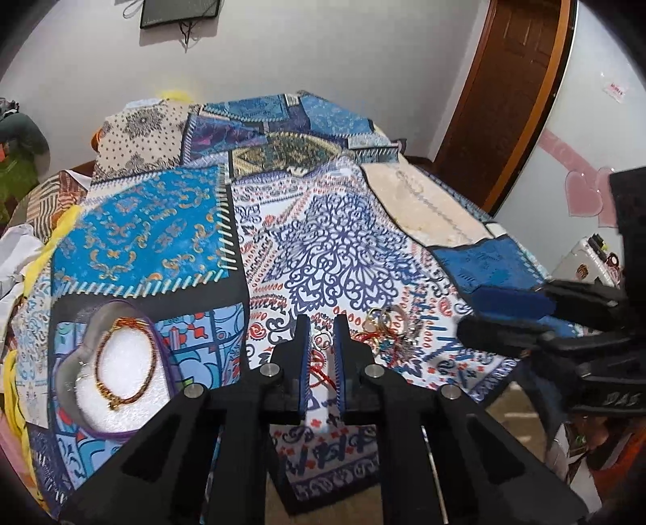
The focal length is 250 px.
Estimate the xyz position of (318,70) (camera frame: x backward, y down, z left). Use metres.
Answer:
(-1.154, -1.126, 0.031)

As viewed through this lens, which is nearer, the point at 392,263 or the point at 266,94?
the point at 392,263

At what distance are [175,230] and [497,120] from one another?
2008mm

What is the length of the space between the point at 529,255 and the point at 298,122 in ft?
2.062

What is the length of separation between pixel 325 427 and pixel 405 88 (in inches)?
77.77

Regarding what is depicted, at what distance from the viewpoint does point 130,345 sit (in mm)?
125

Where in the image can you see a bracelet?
[123, 364]

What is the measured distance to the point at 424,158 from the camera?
2.070 metres

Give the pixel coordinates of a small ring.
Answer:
(322,339)

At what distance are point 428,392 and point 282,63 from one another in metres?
1.529

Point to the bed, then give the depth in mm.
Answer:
(343,250), 182 mm

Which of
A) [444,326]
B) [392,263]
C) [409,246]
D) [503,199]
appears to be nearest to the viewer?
[444,326]

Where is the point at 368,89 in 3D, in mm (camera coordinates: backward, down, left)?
(-1356, -1149, -298)

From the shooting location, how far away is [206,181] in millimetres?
312

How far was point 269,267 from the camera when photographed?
0.659 feet

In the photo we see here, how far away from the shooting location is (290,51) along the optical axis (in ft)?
3.298

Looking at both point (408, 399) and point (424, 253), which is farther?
point (424, 253)

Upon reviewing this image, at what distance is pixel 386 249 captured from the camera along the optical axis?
0.204m

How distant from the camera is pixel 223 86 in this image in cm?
102.4

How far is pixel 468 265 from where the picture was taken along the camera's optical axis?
0.703 ft
